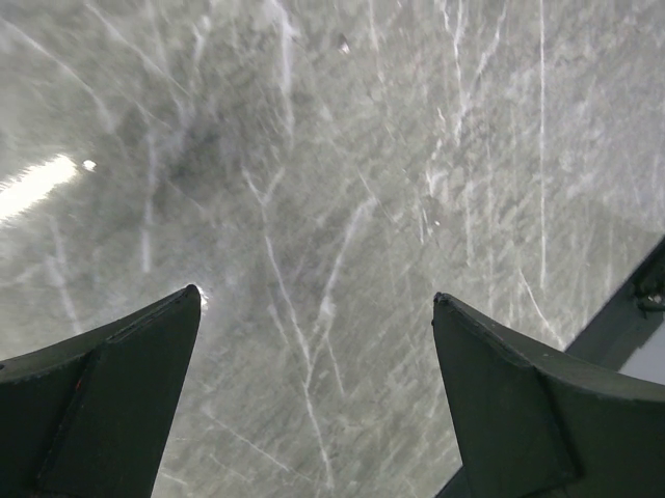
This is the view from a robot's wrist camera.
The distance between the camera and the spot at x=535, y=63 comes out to 14.5 inches.
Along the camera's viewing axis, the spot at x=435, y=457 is 16.0 inches out.
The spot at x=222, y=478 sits 11.7 inches from the camera.
